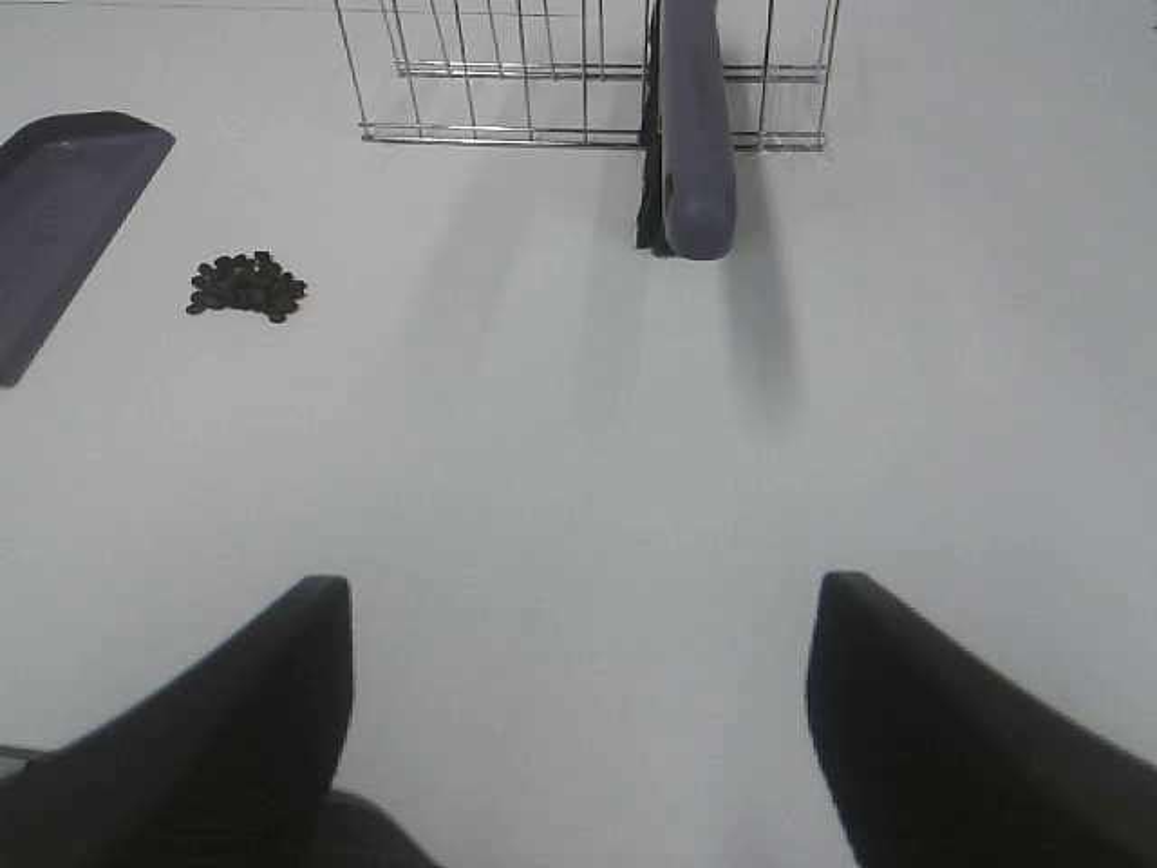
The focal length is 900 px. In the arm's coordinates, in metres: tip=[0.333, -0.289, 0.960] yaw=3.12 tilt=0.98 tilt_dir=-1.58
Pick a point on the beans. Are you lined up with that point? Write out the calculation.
Beans: at (248, 286)
Going straight down, the gripper lands: below the image
Error right in the image ≈ -0.182 m
Error up in the image ≈ 0.304 m
Image right, in the arm's axes = (cos(yaw), sin(yaw)) = (cos(3.12), sin(3.12)) = (-1.000, 0.022)
Image up, in the arm's axes = (-sin(yaw), cos(yaw)) = (-0.022, -1.000)
Move = error right × image right + error up × image up = -0.182 × (-1.000, 0.022) + 0.304 × (-0.022, -1.000) = (0.175, -0.308) m
Target = tip + move = (0.333, -0.289) + (0.175, -0.308) = (0.508, -0.597) m
Length of the move = √(0.175² + (-0.308)²) = 0.354 m
Lined up (within 0.02 m)? 0.354 ≥ 0.02, so no
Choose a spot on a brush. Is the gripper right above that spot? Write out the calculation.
Brush: at (695, 134)
Going straight down, the gripper lands: below the image
Error right in the image ≈ 0.047 m
Error up in the image ≈ 0.241 m
Image right, in the arm's axes = (cos(yaw), sin(yaw)) = (cos(3.12), sin(3.12)) = (-1.000, 0.022)
Image up, in the arm's axes = (-sin(yaw), cos(yaw)) = (-0.022, -1.000)
Move = error right × image right + error up × image up = 0.047 × (-1.000, 0.022) + 0.241 × (-0.022, -1.000) = (-0.052, -0.240) m
Target = tip + move = (0.333, -0.289) + (-0.052, -0.240) = (0.281, -0.529) m
Length of the move = √((-0.052)² + (-0.240)²) = 0.246 m
Lined up (within 0.02 m)? 0.246 ≥ 0.02, so no
